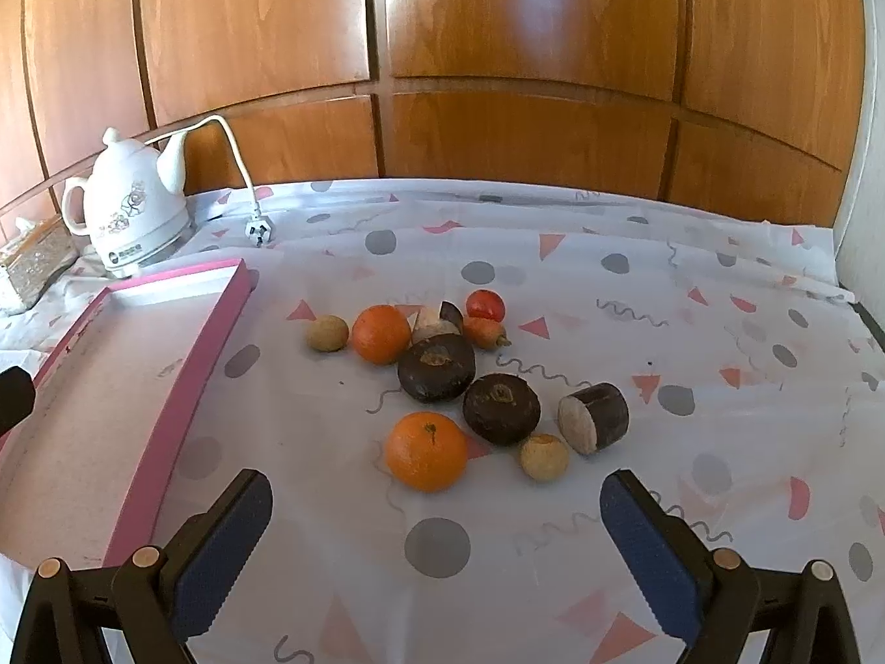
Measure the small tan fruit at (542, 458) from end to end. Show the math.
True size: about 2.4 cm
Edges: (527, 474), (560, 441)
Size in pixels = sqrt((560 - 527)^2 + (474 - 441)^2) = 47 px
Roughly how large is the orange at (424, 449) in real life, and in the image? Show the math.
True size: about 4.1 cm
Edges: (390, 432), (464, 469)
Size in pixels = sqrt((464 - 390)^2 + (469 - 432)^2) = 83 px
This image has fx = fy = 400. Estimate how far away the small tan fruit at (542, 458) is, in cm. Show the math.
Depth = focal length * true size / size in pixels = 400 * 2.4 / 47 = 20.4 cm
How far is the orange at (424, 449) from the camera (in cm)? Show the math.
Depth = focal length * true size / size in pixels = 400 * 4.1 / 83 = 19.8 cm
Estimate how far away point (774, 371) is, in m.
0.253
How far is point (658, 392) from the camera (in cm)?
24.6
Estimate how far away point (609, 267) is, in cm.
36.2
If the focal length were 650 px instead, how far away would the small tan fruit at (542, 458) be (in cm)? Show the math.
Depth = focal length * true size / size in pixels = 650 * 2.4 / 47 = 33.2 cm
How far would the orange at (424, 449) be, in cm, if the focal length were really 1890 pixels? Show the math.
Depth = focal length * true size / size in pixels = 1890 * 4.1 / 83 = 93.4 cm
